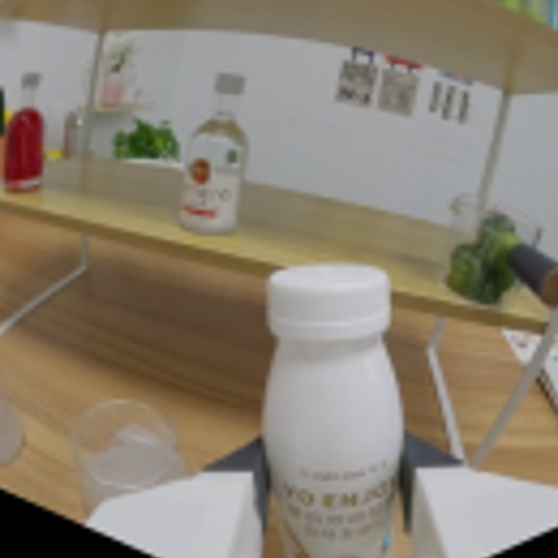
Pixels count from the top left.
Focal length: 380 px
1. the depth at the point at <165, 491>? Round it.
0.08 meters
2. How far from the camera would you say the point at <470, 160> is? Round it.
1.75 meters
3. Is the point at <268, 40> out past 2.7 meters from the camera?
nope
